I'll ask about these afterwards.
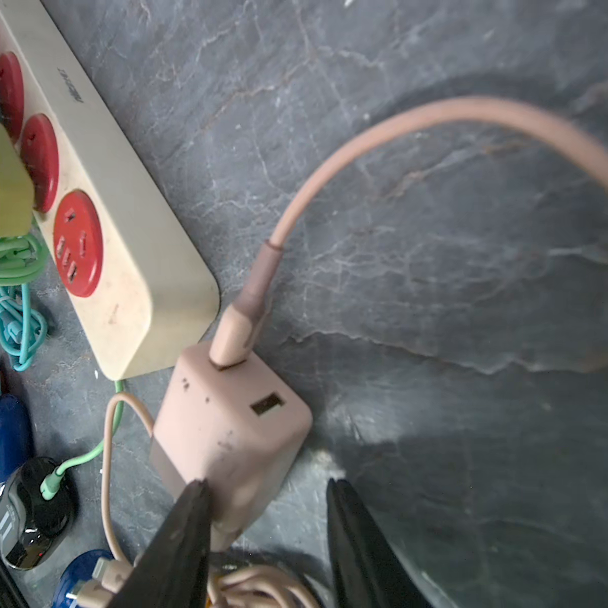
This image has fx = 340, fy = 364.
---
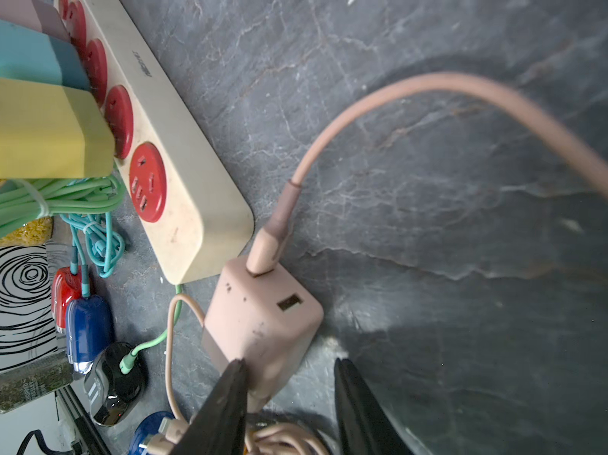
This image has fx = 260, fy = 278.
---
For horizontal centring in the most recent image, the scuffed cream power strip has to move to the right.
